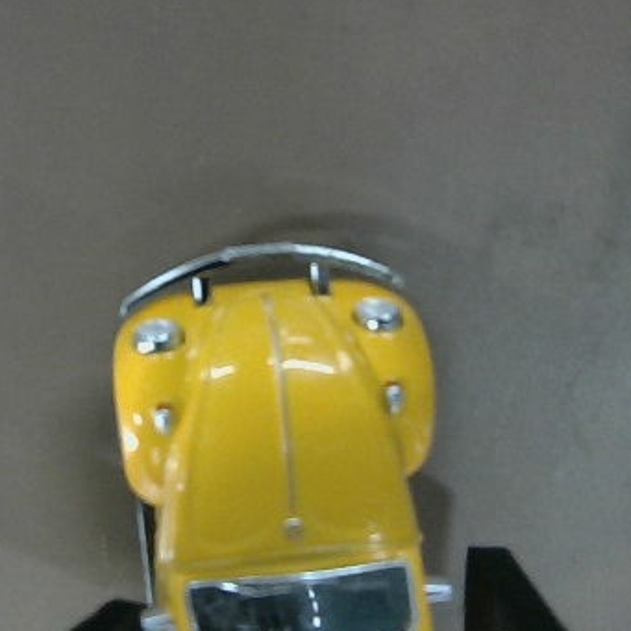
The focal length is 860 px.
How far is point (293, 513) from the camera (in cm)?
11.5
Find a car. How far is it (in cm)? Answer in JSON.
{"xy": [276, 389], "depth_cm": 11.6}
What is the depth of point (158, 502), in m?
0.123
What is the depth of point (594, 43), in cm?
13.8
